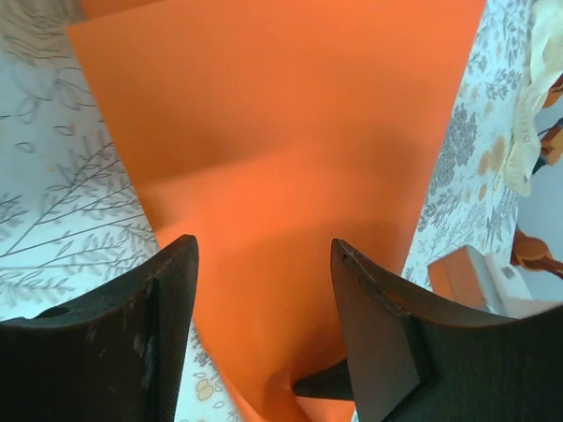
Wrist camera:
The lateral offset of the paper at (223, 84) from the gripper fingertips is 2 cm to the left.
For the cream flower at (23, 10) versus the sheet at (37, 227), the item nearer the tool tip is the sheet.
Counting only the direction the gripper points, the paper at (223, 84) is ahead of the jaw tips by 8 cm.
